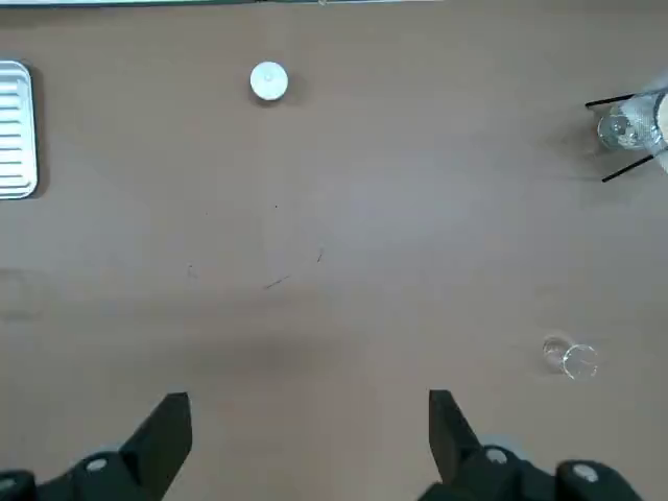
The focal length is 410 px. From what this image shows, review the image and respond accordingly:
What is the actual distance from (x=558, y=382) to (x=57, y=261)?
782 mm

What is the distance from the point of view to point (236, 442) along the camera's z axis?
610mm

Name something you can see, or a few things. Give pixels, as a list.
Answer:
- tinier glass vessel [568,357]

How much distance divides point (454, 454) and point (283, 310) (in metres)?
0.513

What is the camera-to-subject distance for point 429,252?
2.001 ft

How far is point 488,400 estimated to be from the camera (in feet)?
2.014

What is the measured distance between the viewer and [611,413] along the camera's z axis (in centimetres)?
61.6

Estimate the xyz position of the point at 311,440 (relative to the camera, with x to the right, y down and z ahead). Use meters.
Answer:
(-0.036, 0.287, 0.611)

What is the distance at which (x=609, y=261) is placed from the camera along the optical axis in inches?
24.14

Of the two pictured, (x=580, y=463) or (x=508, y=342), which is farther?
(x=508, y=342)

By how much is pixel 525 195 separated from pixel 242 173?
42.8cm

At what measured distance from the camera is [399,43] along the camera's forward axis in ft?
1.985

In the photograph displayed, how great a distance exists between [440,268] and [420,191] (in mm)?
121

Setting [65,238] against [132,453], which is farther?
[65,238]

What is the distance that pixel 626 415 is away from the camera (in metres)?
0.616

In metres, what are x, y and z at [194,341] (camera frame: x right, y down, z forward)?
(-0.212, 0.135, 0.607)

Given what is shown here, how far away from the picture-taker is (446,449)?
0.117 m
